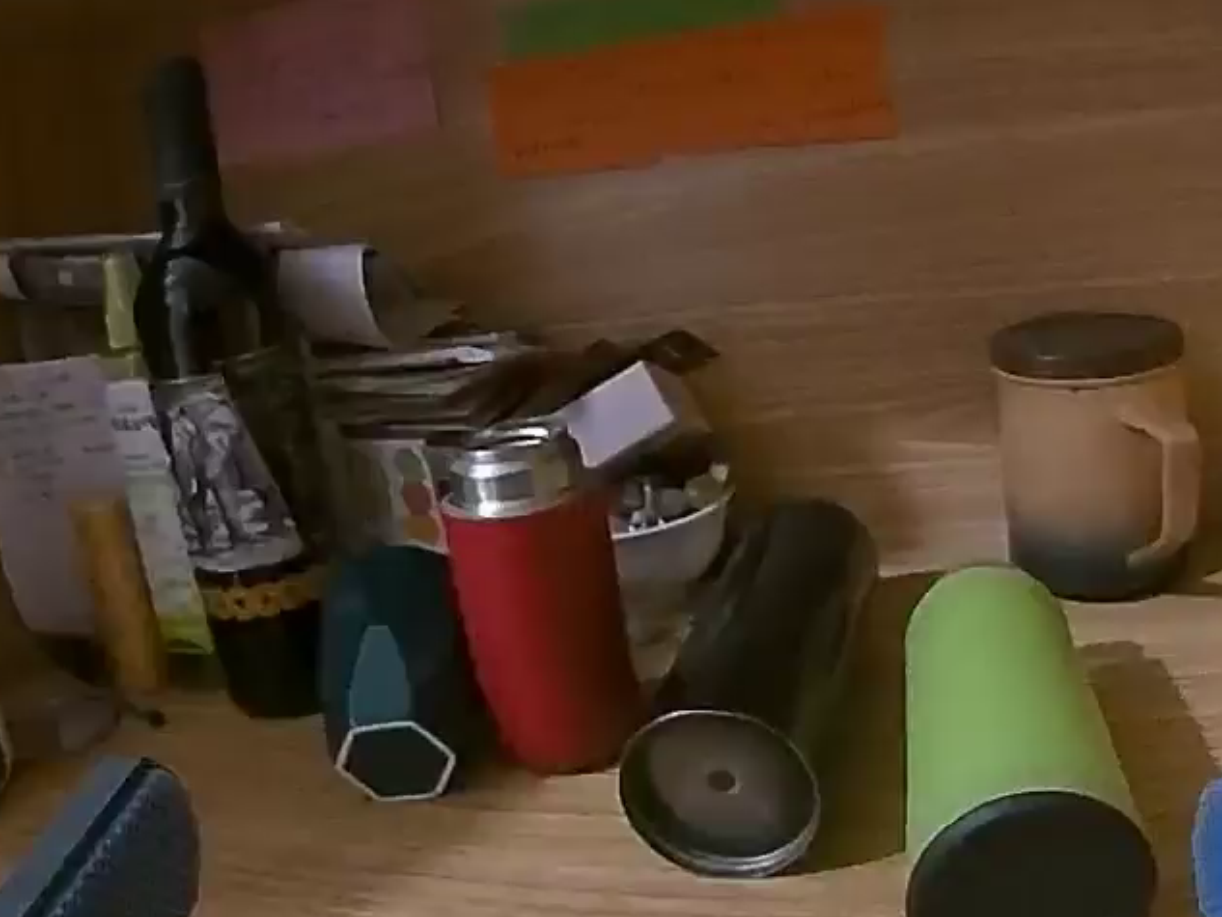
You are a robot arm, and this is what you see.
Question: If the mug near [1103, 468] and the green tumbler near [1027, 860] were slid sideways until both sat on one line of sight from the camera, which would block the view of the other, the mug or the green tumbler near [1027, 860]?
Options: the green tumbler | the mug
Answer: the green tumbler

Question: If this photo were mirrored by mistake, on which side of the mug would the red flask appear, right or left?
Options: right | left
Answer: right

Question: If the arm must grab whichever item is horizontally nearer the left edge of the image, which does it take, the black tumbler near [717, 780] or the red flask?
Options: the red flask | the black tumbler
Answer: the red flask

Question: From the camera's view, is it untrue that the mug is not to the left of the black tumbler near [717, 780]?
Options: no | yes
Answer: no

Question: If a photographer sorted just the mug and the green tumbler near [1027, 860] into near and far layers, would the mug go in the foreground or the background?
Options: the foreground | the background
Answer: the background

